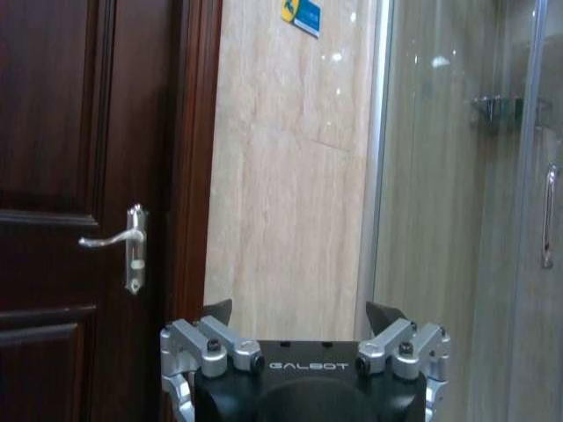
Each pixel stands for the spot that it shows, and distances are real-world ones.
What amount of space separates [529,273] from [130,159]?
848 mm

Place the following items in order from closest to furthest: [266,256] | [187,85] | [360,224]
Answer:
[187,85] → [266,256] → [360,224]

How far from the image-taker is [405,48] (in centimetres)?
83.9

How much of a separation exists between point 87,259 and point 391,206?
77.2 centimetres

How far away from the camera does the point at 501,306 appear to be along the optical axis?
601 millimetres

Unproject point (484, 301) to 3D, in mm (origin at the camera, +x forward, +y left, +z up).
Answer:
(628, -439, -143)

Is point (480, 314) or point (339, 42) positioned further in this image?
point (339, 42)

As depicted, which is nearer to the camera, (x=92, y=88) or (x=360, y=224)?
(x=92, y=88)

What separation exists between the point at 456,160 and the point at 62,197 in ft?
2.89

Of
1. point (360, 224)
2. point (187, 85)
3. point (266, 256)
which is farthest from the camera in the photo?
point (360, 224)

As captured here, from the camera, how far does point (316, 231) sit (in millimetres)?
788

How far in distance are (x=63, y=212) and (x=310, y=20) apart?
659 mm

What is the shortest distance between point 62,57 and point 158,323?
45.1 centimetres

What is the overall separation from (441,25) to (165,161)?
0.75m

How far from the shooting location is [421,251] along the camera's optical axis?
75.5cm

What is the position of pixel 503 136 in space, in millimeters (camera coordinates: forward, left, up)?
(620, -475, 126)

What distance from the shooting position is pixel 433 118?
0.76 m

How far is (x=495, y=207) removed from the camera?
2.044ft

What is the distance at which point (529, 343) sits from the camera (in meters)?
0.56

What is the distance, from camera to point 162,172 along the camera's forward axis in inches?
25.80

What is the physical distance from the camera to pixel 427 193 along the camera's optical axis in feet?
2.47

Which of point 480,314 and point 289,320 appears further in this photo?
point 289,320

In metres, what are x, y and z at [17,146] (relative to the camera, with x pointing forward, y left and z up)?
(0.541, 0.505, 0.096)
